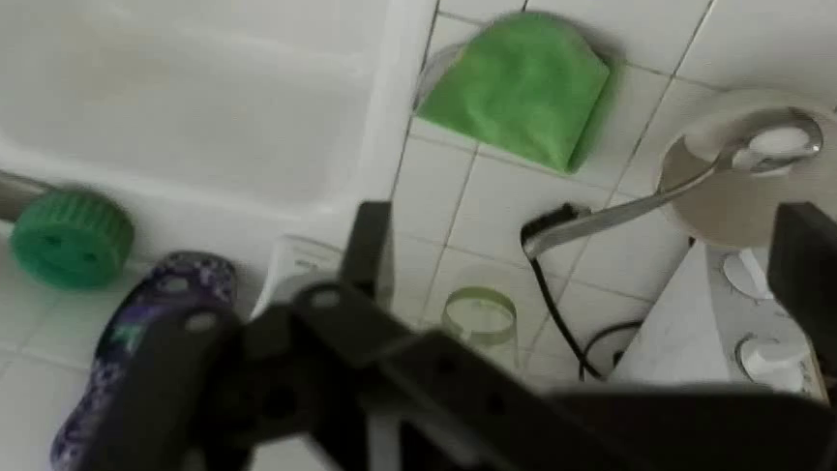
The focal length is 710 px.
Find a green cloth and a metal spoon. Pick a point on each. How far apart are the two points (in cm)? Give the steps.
Green cloth: pixel (523, 92), depth ≈ 48.8 cm
Metal spoon: pixel (777, 145), depth ≈ 46.4 cm
Gap in the image plane ≈ 16.8 cm
Depth gap = 48.8 - 46.4 = 2.4 cm
Total distance = sqrt(gap in the image plane^2 + depth gap^2) = sqrt(16.8^2 + 2.4^2) = 17.0 cm
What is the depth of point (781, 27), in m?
0.449
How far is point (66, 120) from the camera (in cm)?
67.3
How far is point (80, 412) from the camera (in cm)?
57.1
